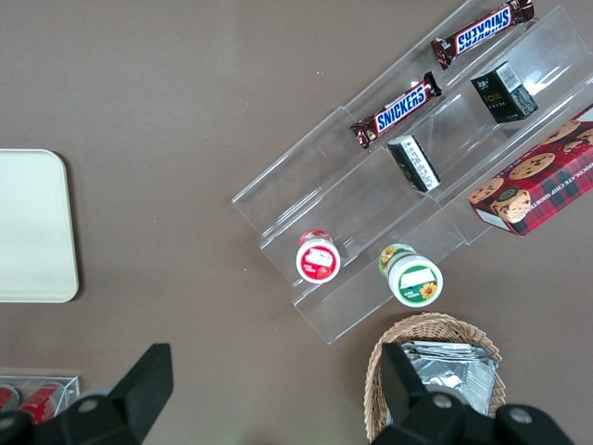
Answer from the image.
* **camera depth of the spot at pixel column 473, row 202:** 0.431 m
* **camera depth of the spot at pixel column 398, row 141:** 0.438 m
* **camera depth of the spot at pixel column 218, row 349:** 0.634 m
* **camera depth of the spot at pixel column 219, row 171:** 0.576 m
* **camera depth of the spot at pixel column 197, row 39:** 0.537 m
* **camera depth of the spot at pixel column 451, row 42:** 0.504 m
